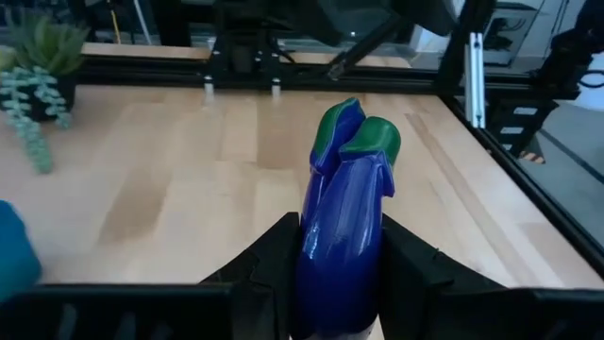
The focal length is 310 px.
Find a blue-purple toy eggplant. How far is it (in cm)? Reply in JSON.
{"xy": [336, 269], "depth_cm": 7.6}
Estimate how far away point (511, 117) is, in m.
0.601
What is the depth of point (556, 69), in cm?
58.0
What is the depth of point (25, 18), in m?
0.347
